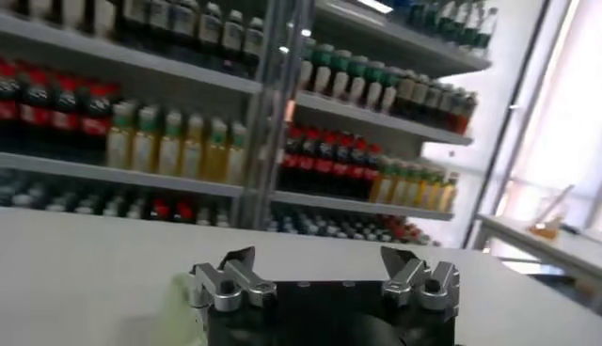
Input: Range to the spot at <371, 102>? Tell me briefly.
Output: It's roughly 1.22 metres from the lens.
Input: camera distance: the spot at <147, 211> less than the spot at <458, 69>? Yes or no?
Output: Yes
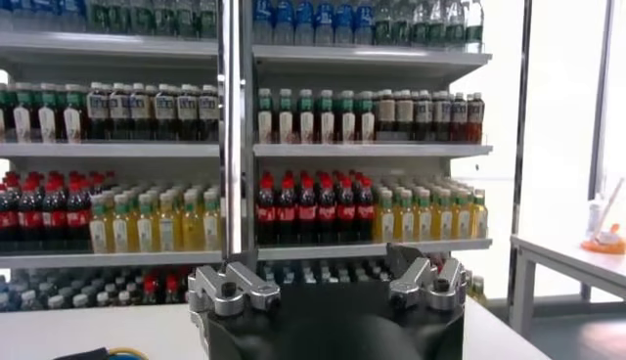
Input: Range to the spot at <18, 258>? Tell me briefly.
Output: It's roughly 1.02 metres from the lens.
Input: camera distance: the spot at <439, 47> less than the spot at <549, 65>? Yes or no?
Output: Yes
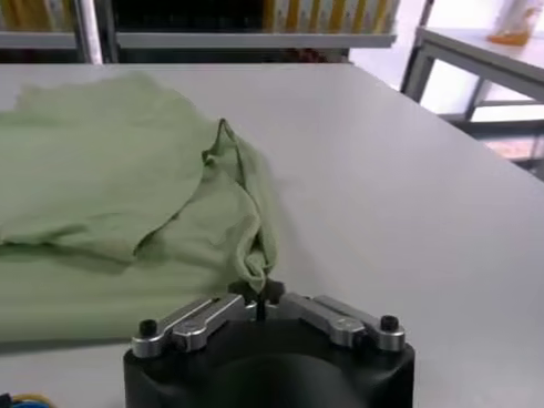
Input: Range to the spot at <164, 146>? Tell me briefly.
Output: It's roughly 0.35 metres from the lens.
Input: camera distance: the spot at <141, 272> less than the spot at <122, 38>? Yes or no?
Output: Yes
